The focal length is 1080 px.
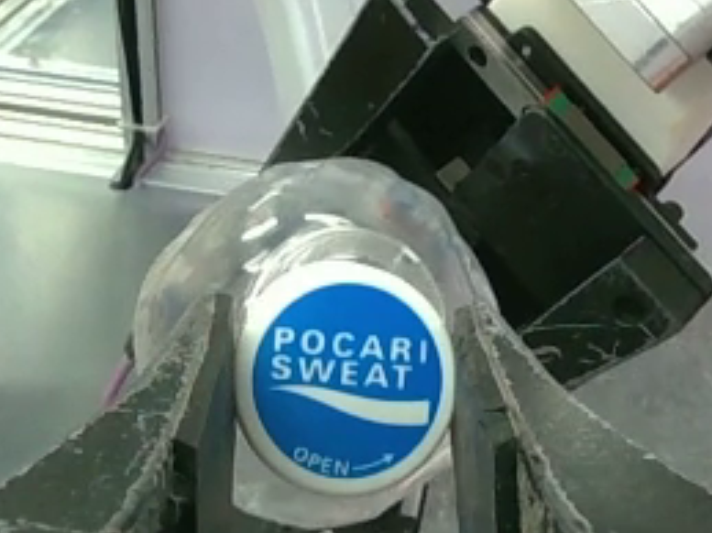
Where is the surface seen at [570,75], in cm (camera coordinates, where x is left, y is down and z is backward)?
(-5.0, -4.5, -24.9)

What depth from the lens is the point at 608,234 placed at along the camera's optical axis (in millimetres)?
251

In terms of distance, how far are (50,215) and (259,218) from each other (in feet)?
2.341

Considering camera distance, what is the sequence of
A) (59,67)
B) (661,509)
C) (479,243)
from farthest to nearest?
(59,67)
(479,243)
(661,509)

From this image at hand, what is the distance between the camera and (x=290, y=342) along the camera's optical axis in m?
0.128

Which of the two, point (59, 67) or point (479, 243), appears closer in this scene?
point (479, 243)

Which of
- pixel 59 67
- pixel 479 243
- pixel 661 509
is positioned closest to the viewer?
pixel 661 509

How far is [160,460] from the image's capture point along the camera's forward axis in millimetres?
94

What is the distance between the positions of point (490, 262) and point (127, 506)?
205 mm

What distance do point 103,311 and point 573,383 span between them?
55.7cm

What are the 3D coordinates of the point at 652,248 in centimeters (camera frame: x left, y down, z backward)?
(-6.7, -0.4, -24.4)

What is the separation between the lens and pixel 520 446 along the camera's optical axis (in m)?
0.095

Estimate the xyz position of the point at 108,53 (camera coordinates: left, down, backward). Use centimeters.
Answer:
(25.6, -22.1, -110.5)

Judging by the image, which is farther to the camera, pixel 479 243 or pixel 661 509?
pixel 479 243

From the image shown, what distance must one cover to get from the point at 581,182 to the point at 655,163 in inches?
0.71

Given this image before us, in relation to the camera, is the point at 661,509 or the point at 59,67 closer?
the point at 661,509

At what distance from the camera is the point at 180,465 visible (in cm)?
9.5

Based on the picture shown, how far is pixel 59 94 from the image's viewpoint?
1027mm

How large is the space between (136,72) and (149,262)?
16.9 centimetres

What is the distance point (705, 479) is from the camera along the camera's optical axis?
2.186 feet

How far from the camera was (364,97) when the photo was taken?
26.1cm

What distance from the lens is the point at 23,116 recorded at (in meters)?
0.989

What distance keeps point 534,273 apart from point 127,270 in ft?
1.913
